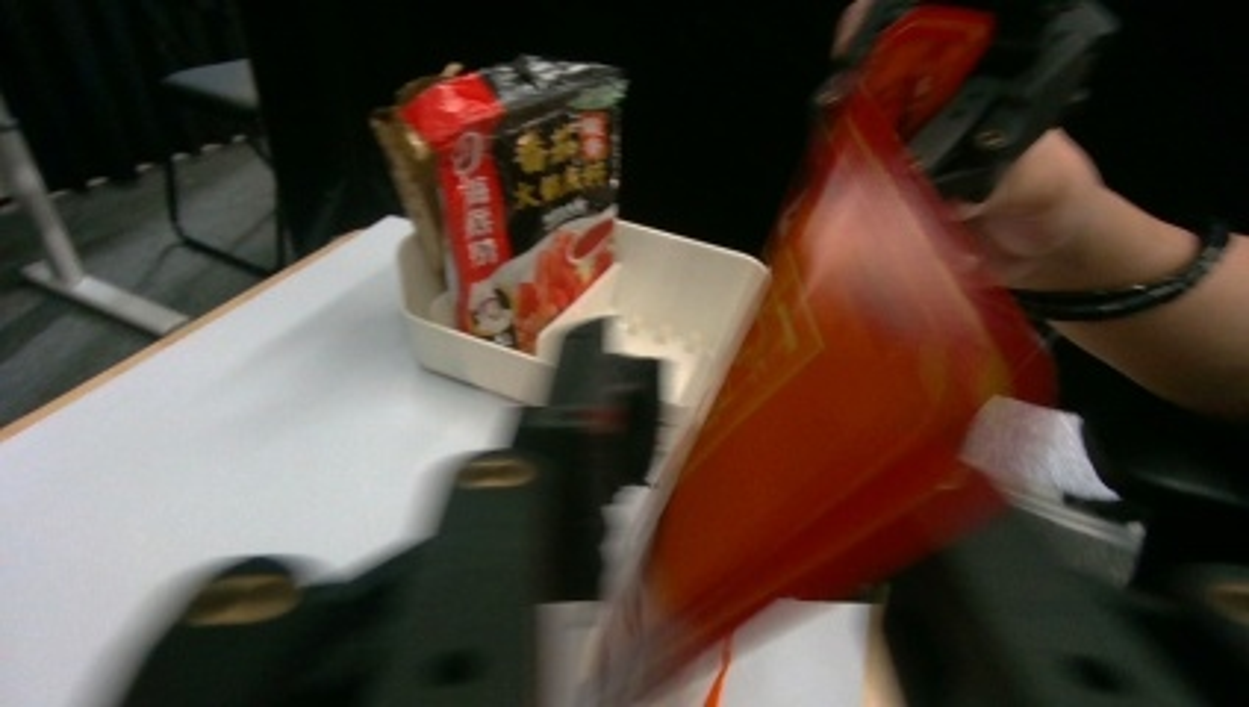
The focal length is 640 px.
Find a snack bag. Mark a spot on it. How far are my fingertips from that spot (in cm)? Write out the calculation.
Where the fingertips would meet: at (679, 396), depth ≈ 11.4 cm
Snack bag: at (516, 122), depth ≈ 38.8 cm
Ahead = object depth - fingertip depth = 38.8 - 11.4 = 27.4 cm
Right of the fingertips ≈ -7.5 cm
Down from the fingertips ≈ -14.9 cm
Straight-line distance = sqrt(ahead^2 + right^2 + down^2) = sqrt(27.4^2 + (-7.5)^2 + (-14.9)^2) = 32.1 cm
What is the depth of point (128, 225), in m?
1.863
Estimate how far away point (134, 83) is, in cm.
205.0
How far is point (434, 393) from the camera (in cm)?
45.0
